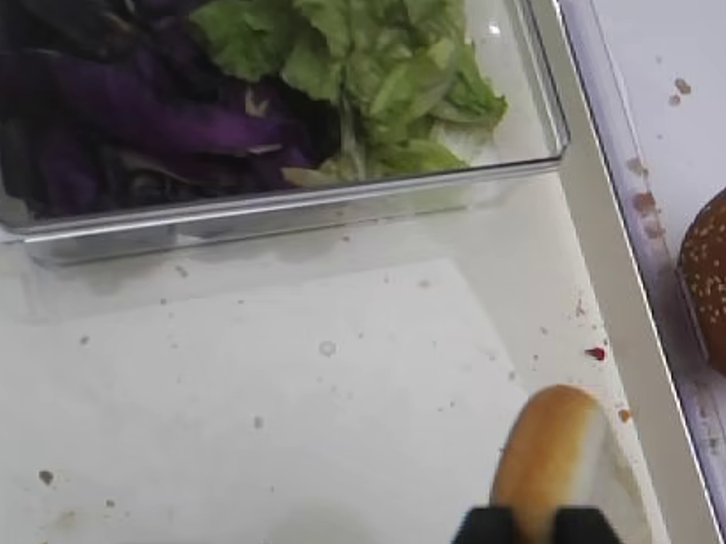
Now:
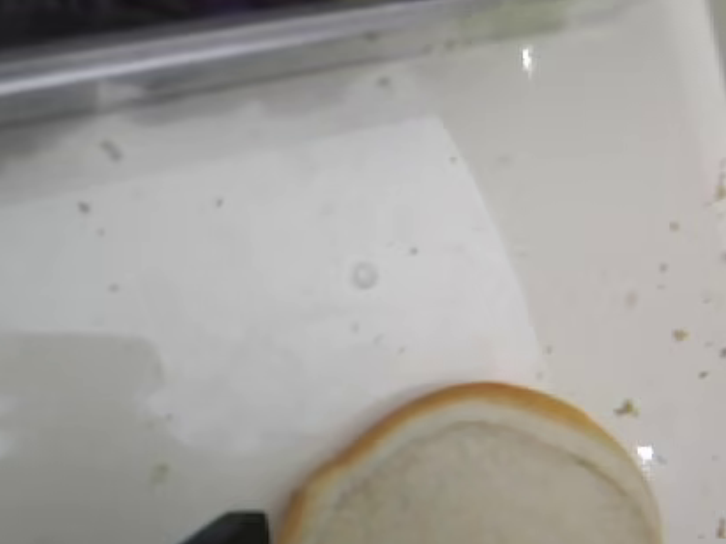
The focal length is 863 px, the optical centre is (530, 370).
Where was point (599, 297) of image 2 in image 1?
[487, 374]
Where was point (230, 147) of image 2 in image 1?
[249, 273]
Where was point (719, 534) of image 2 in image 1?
out of view
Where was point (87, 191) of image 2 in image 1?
[164, 295]
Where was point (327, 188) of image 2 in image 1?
[306, 298]
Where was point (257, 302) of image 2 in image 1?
[257, 363]
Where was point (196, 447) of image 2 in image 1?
[211, 448]
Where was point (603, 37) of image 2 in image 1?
[493, 214]
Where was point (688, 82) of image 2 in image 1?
[554, 241]
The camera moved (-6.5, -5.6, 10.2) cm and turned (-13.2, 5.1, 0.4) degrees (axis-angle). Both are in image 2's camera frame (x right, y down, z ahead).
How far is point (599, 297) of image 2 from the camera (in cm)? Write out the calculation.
Match in image 1: (487, 374)
Lens distortion: small
With the camera's turn undone = (487, 374) rotated by (13.2, -5.1, -0.4) degrees = (406, 171)
Disparity in x = 406 - 599 = -193 px
Pixels from centre = 406 - 530 = -124 px
Depth = (focal length · move right - pixels from centre · move ahead) / disparity = (863 · (-6.5) - (-124) · 10.2) / (-193) = (-5609.5 - (-1264.8)) / (-193) = -4344.7 / (-193) = 22.5 cm
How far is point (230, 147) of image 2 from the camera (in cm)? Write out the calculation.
Match in image 1: (249, 273)
Lens distortion: small
With the camera's turn undone = (249, 273) rotated by (13.2, -5.1, -0.4) degrees = (141, 57)
Disparity in y = 57 - 147 = -90 px
Pixels from centre = 57 - 370 = -313 px
Depth = (focal length · move down - pixels from centre · move ahead) / disparity = (863 · (-5.6) - (-313) · 10.2) / (-90) = (-4832.8 - (-3192.6)) / (-90) = -1640.2 / (-90) = 18.2 cm
